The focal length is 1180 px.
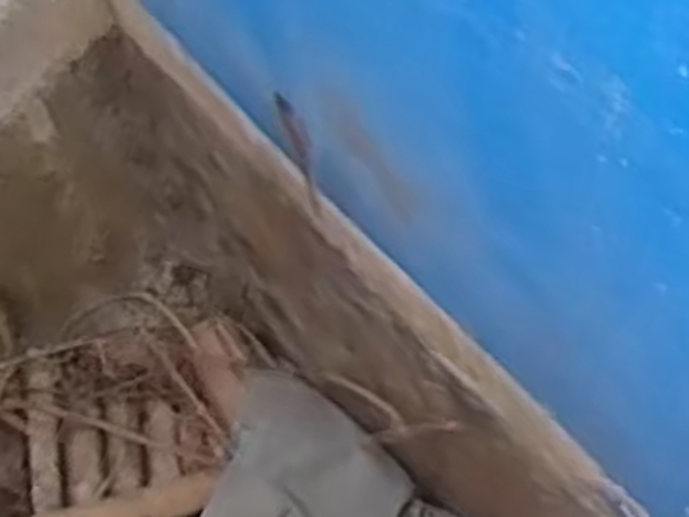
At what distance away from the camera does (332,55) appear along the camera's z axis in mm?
781

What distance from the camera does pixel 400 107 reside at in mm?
733

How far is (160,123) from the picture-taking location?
1419mm

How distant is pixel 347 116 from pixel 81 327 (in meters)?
0.753

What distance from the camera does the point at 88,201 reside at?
139.8cm

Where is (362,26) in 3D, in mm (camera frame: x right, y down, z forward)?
(13, -132, 698)

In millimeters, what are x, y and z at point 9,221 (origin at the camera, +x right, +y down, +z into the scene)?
(-342, -35, 1319)

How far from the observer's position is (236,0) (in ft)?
2.895

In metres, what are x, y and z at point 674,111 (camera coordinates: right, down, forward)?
(0.130, -0.058, 0.457)

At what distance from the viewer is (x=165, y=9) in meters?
1.060

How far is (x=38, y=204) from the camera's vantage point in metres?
1.341

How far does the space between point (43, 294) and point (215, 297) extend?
0.958ft

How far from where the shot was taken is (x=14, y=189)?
1.297 m

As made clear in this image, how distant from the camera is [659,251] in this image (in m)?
0.547
